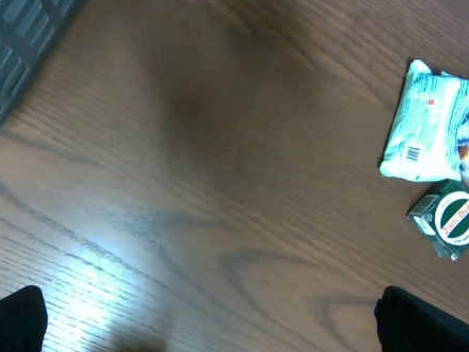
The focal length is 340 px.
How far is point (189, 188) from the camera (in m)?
0.335
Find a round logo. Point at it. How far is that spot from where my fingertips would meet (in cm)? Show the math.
Where the fingertips would meet: at (205, 307), depth ~ 9.5 cm
Round logo: at (457, 210), depth ~ 35.4 cm
Ahead = object depth - fingertip depth = 35.4 - 9.5 = 25.9 cm
Right of the fingertips ~ 26.0 cm
Down from the fingertips ~ -0.8 cm
Distance = sqrt(ahead**2 + right**2 + down**2) = sqrt(25.9**2 + 26.0**2 + (-0.8)**2) = 36.7 cm
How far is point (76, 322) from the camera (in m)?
0.322
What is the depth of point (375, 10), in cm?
36.2
